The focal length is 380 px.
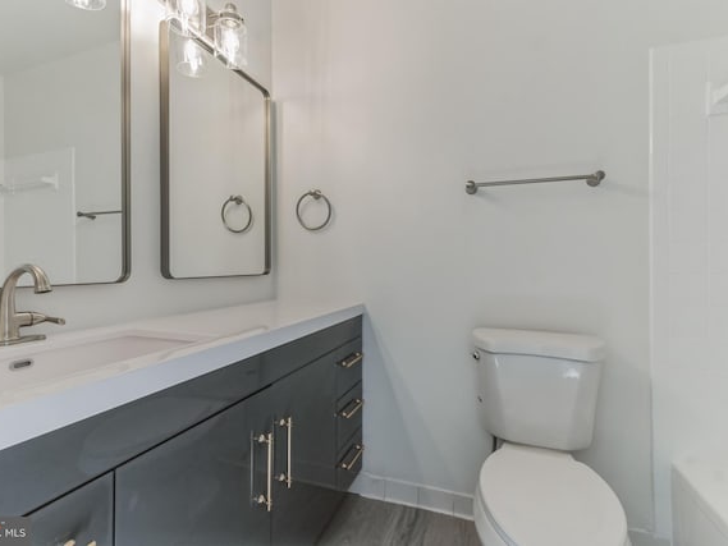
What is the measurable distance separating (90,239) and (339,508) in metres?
1.37

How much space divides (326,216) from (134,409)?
1.32 m

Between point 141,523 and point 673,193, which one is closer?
point 141,523

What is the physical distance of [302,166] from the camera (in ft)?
6.28

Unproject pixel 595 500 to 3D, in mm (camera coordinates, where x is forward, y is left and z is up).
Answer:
(1061, -629, -621)

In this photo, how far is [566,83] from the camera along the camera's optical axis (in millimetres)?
1539

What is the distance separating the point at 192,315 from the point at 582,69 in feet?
5.82

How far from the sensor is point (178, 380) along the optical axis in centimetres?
75

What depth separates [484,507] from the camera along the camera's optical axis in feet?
3.47

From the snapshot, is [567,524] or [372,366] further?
[372,366]

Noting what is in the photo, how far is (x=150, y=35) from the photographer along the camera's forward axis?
4.16 ft

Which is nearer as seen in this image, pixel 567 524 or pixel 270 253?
pixel 567 524

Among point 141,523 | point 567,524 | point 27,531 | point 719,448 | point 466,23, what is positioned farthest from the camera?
point 466,23

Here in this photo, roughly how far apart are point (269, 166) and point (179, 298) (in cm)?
83

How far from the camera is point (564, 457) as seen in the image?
133 cm

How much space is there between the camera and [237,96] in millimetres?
1682

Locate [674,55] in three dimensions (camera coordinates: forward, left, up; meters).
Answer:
(1.43, -1.13, 0.79)

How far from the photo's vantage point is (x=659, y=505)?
146cm

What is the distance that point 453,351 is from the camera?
5.49 feet

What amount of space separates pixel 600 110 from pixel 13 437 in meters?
1.90

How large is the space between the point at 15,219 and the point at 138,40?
713 millimetres

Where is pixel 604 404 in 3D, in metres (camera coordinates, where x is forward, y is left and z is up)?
(1.50, -0.93, -0.51)

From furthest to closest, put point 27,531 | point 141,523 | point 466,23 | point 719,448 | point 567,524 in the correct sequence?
1. point 466,23
2. point 719,448
3. point 567,524
4. point 141,523
5. point 27,531
